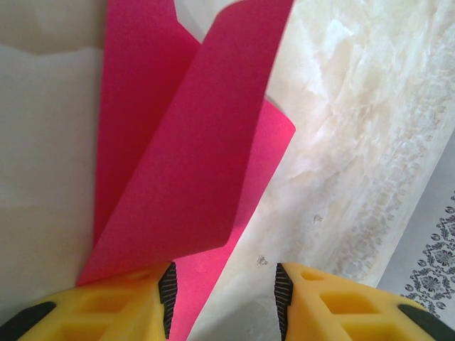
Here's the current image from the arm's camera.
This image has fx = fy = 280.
Do the fingers need to come up or go down in the wrist cam's view to aim at the paper at 174,211?
Answer:
That's a move up.
In image terms, is the paper at 174,211 left of the end effector? Yes or no?
Answer:
Yes.
